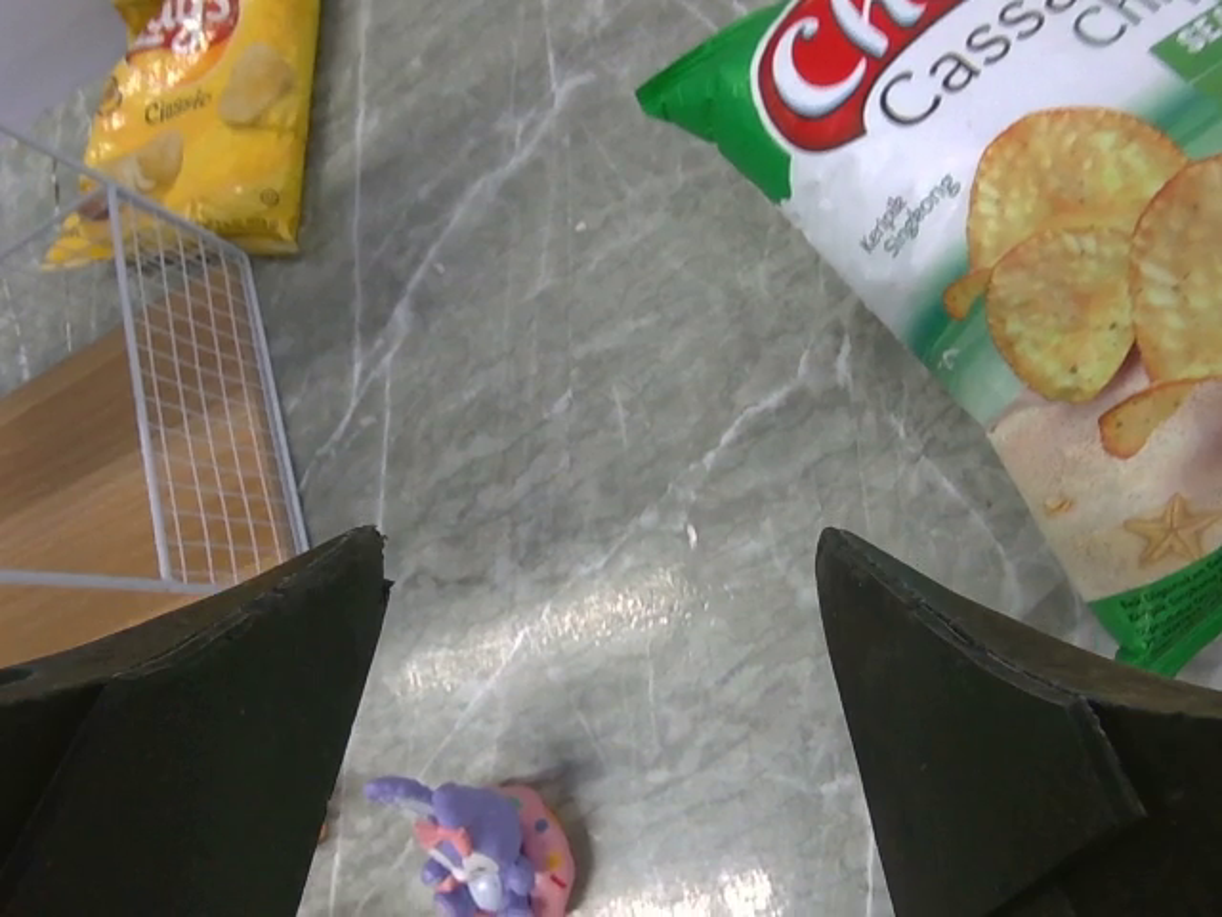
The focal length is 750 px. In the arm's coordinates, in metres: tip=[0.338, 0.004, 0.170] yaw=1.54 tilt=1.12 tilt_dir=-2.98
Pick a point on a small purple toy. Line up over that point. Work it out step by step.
Small purple toy: pixel (499, 860)
Where the gripper would land: (762, 581)
Gap right in the image ≈ -0.090 m
Gap up in the image ≈ -0.100 m
Image right, in the arm's axes = (cos(yaw), sin(yaw)) = (cos(1.54), sin(1.54)) = (0.031, 1.000)
Image up, in the arm's axes = (-sin(yaw), cos(yaw)) = (-1.000, 0.031)
Move = gap right × image right + gap up × image up = -0.090 × (0.031, 1.000) + (-0.100) × (-1.000, 0.031) = (0.097, -0.093) m
New position = tip + move = (0.338, 0.004) + (0.097, -0.093) = (0.435, -0.089) m
Length of the move = √(0.097² + (-0.093)²) = 0.134 m
Already lined up (within 0.02 m)? 0.134 ≥ 0.02, so no
